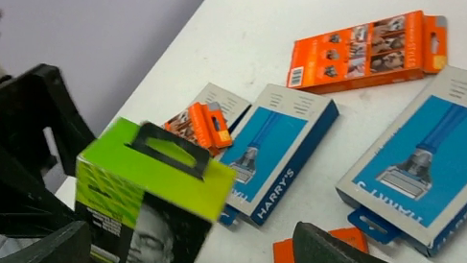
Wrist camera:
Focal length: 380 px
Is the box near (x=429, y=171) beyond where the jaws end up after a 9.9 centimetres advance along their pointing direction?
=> yes
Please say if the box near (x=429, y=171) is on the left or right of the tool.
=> right
